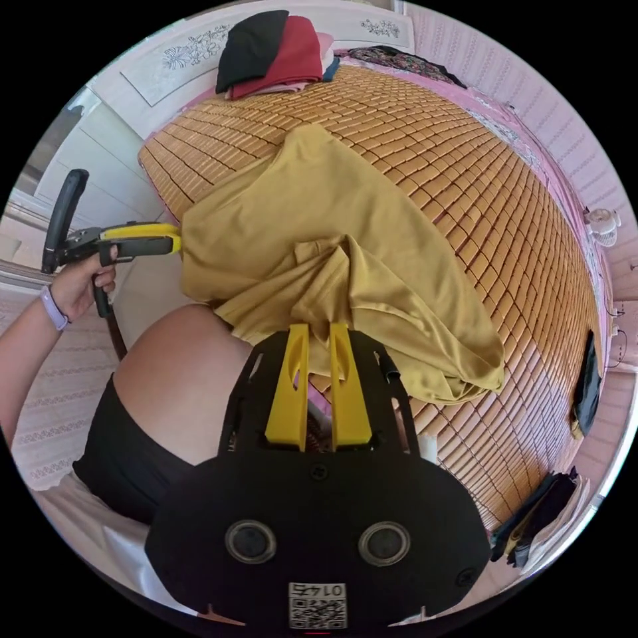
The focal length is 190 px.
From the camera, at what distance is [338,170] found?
217 millimetres

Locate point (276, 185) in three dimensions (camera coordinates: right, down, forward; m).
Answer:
(-0.064, -0.200, 0.220)

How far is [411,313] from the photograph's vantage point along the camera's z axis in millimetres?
190

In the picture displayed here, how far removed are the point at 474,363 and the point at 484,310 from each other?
7.6 centimetres

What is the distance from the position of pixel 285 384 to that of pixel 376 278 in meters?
0.161

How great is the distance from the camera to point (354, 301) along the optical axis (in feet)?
0.631

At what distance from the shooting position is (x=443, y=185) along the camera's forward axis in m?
0.212

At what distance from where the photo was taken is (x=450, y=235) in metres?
0.207

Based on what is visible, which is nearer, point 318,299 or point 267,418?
point 267,418

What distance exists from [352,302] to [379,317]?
3.3 centimetres

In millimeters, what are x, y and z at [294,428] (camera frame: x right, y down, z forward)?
(-10, 37, 60)

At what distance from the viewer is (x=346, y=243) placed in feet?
0.656

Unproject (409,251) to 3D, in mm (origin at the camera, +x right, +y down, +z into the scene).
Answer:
(108, -89, 202)

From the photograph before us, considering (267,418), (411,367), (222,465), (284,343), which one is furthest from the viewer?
(411,367)

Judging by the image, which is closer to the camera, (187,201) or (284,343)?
(284,343)

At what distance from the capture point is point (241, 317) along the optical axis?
21.5 cm

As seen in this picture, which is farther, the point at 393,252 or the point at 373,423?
the point at 393,252

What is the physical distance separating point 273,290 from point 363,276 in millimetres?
102

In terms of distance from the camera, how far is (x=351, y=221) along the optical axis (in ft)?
0.669

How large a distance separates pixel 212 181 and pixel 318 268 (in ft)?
0.856

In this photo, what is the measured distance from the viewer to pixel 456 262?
20.0 centimetres

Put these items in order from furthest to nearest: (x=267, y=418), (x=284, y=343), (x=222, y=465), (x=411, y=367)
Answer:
(x=411, y=367), (x=284, y=343), (x=267, y=418), (x=222, y=465)

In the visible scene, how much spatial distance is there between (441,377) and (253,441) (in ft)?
0.705
